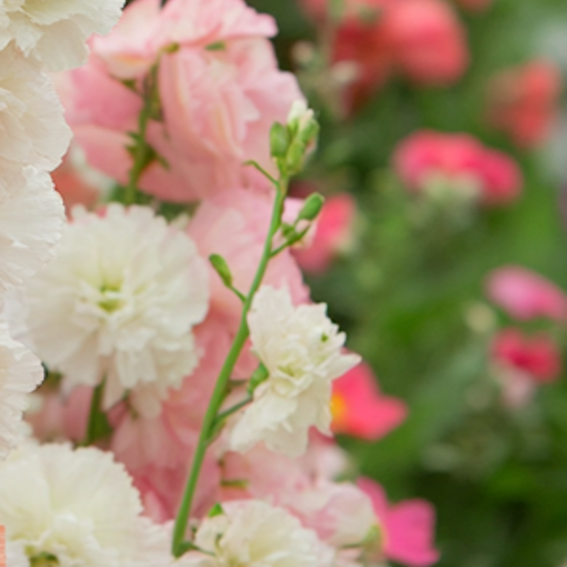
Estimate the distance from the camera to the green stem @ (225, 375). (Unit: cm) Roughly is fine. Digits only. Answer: 59
